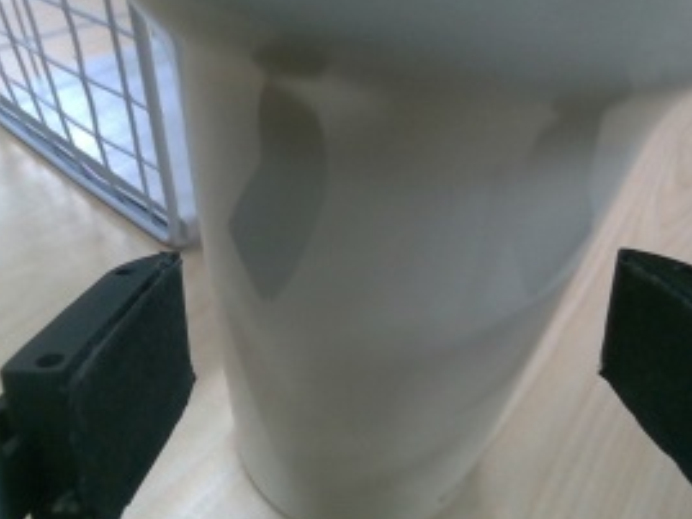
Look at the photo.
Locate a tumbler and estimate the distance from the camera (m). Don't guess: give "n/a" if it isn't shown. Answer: (402, 258), 0.09 metres
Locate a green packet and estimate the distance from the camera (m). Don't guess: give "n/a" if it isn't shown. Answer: n/a
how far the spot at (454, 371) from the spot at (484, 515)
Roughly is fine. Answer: 0.08 metres
